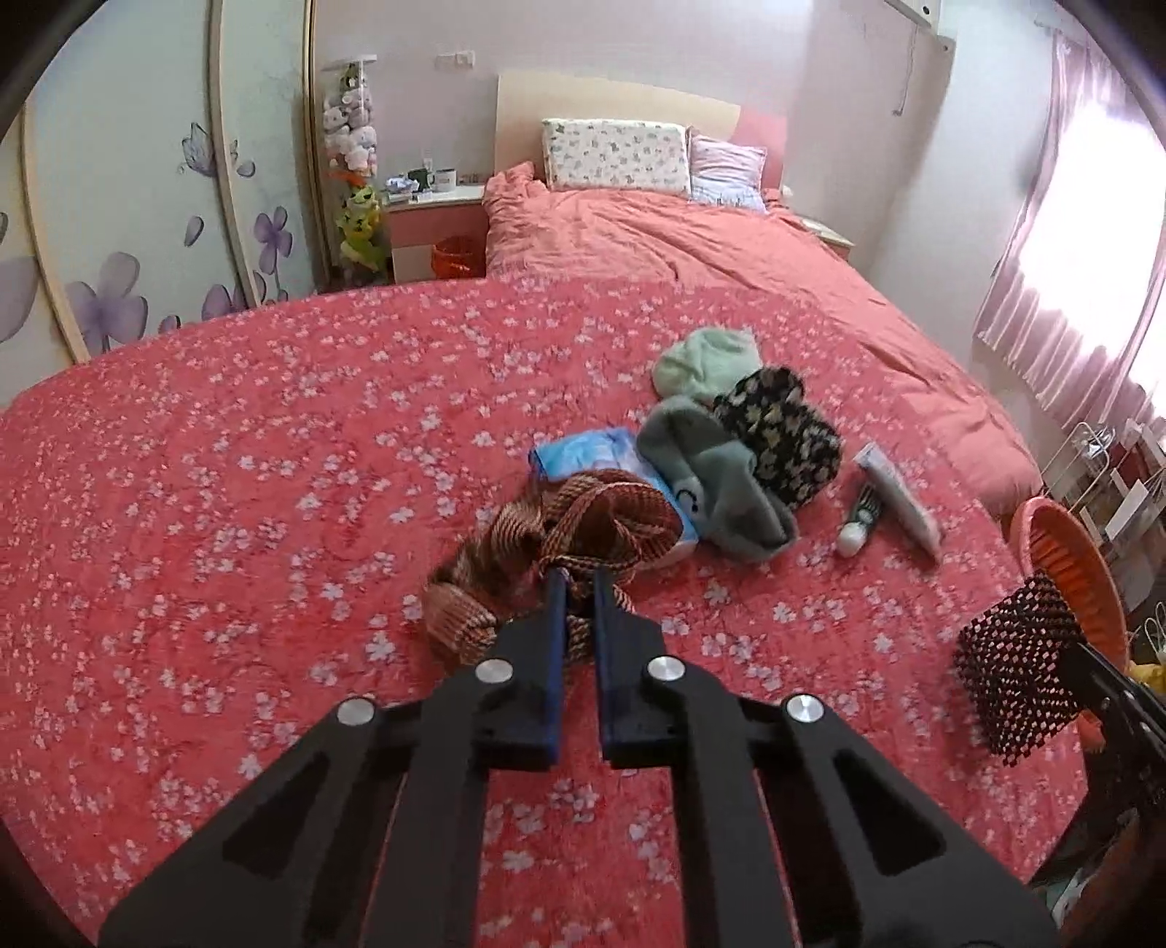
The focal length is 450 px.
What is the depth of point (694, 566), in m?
0.20
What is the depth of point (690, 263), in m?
1.15
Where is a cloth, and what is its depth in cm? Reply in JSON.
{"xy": [702, 462], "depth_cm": 19.9}
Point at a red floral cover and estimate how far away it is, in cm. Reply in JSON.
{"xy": [232, 504], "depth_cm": 18.7}
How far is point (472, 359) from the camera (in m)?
0.29
